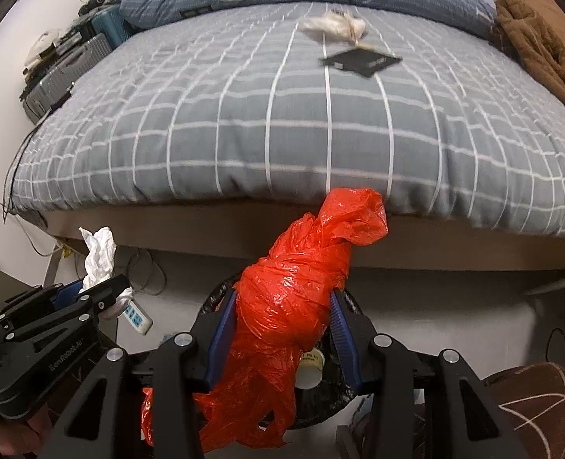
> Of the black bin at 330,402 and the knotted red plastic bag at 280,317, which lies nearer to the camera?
the knotted red plastic bag
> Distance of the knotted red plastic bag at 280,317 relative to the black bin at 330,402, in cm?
30.6 cm
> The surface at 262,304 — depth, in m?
0.101 m
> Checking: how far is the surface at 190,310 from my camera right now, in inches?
25.0 in
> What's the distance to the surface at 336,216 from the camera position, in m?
0.126 m
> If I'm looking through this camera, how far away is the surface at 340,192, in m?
0.140 m
